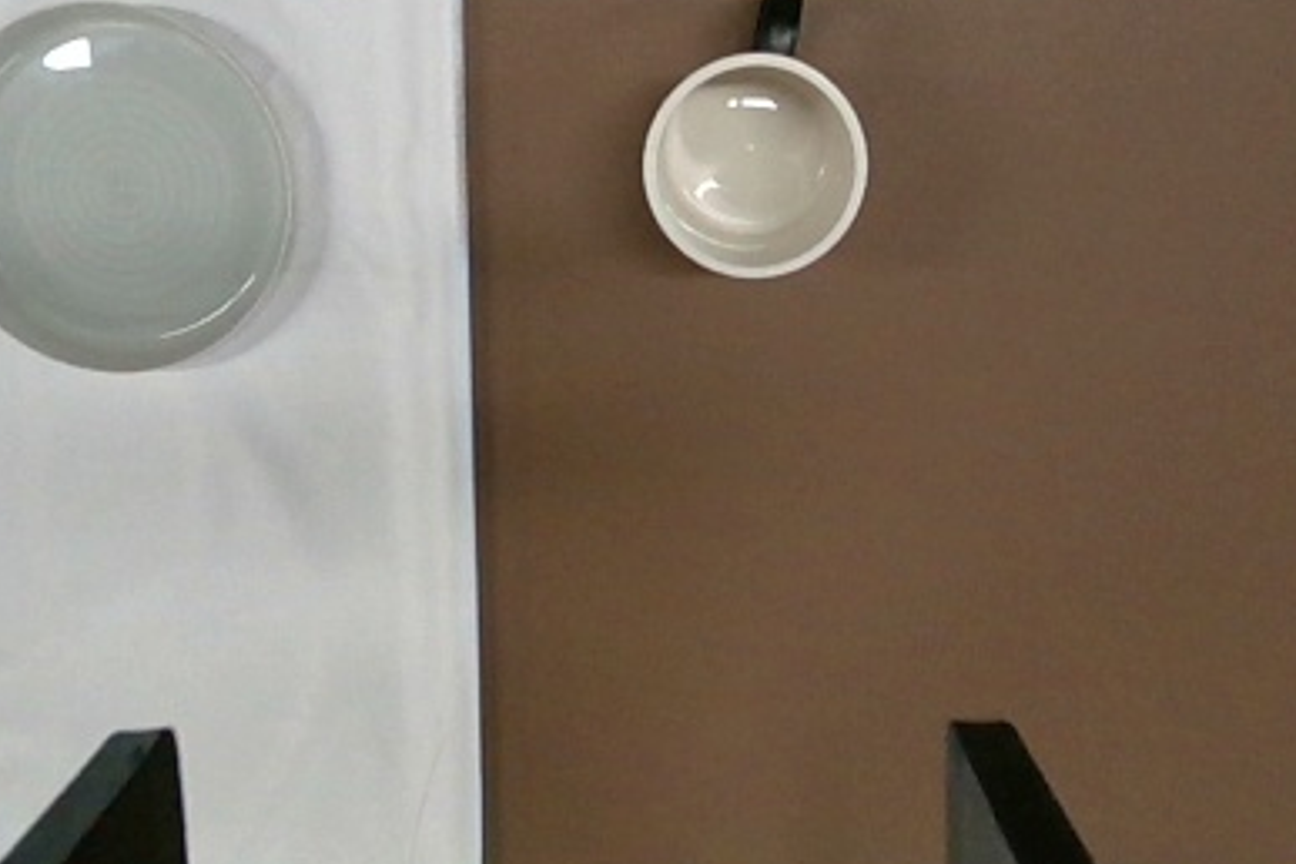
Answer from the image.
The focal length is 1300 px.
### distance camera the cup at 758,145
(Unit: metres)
Depth: 0.63 m.

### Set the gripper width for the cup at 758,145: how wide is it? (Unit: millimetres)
Looks like 104 mm.

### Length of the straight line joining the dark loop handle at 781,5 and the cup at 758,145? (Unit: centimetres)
That's roughly 7 cm.

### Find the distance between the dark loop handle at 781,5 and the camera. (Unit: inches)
Somewhere near 24 in.

